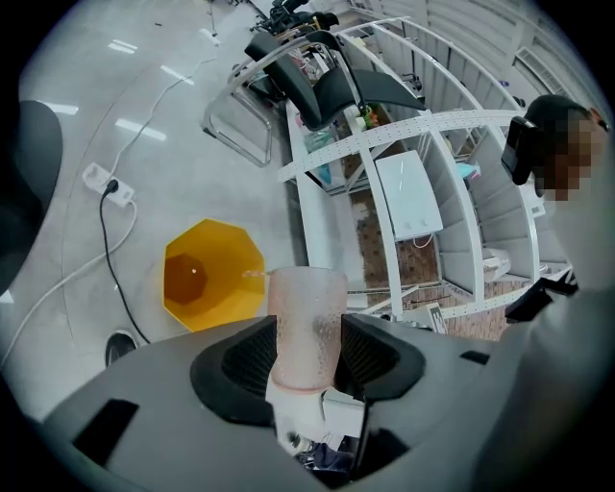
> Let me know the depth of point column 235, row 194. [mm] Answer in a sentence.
In this image, the depth of point column 235, row 194 is roughly 636 mm.
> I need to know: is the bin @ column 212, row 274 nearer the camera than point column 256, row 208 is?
Yes
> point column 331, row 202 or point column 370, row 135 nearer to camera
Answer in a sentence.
Depth-wise, of point column 331, row 202 and point column 370, row 135, the nearer is point column 370, row 135.
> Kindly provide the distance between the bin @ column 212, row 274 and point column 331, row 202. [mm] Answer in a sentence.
The Euclidean distance from the bin @ column 212, row 274 to point column 331, row 202 measures 1167 mm.
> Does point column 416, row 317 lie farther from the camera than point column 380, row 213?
No
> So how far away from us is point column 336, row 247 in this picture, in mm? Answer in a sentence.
From the viewpoint of this photo, point column 336, row 247 is 1220 mm away.
